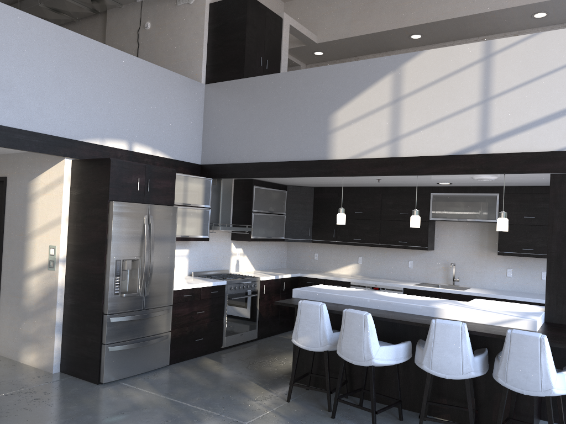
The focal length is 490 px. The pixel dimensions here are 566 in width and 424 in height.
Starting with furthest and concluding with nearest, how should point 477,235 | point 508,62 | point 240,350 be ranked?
point 477,235
point 240,350
point 508,62

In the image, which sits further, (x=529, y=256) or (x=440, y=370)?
(x=529, y=256)

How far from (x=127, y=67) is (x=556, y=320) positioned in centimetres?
511

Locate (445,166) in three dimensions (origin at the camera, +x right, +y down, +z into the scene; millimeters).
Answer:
(1613, -529, 4873)

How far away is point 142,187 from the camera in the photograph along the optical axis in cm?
506

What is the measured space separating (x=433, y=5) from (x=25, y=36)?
5.28 meters

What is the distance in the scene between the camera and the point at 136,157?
5.72 m

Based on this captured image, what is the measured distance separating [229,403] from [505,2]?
5993 millimetres

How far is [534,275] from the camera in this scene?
6.50 meters

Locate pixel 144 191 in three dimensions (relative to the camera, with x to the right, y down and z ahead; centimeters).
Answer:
(-144, -29, 509)

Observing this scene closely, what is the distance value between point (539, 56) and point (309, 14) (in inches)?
176

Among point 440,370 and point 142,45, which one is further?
point 142,45

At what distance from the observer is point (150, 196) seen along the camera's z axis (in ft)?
16.9

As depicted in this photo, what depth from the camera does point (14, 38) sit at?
14.8 ft

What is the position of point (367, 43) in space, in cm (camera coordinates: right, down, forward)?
(136, -282, 784)

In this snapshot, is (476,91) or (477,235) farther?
(477,235)

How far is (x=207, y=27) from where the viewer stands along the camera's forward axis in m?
6.76

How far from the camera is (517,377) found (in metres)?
3.46

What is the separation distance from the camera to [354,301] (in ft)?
15.6

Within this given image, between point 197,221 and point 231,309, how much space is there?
1227 millimetres

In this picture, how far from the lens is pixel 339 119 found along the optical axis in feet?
18.2

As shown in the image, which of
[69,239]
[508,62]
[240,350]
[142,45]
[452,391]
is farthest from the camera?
[142,45]

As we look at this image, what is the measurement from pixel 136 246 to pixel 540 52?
13.9ft
